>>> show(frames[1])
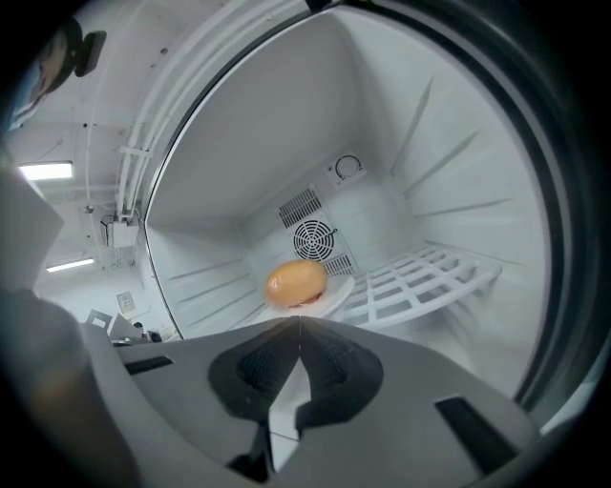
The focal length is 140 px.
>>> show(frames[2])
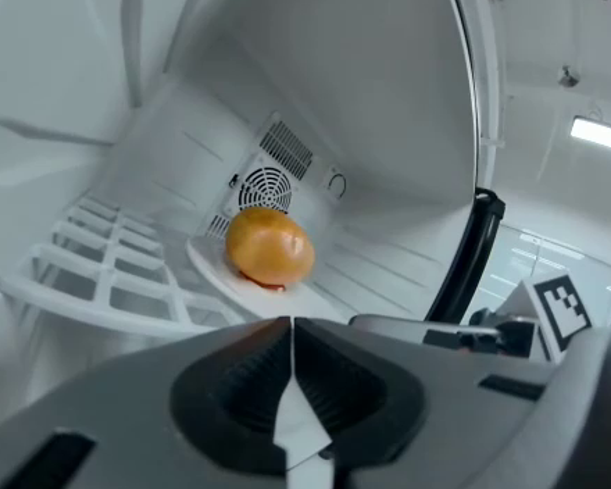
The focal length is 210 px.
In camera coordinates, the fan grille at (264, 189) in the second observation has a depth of 26.5 centimeters.
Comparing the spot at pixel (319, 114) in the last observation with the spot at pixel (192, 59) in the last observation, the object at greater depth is the spot at pixel (319, 114) in the last observation.
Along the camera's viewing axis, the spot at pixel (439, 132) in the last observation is 18.1 centimeters out.
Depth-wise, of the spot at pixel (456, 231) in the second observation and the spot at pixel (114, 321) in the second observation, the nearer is the spot at pixel (114, 321) in the second observation.
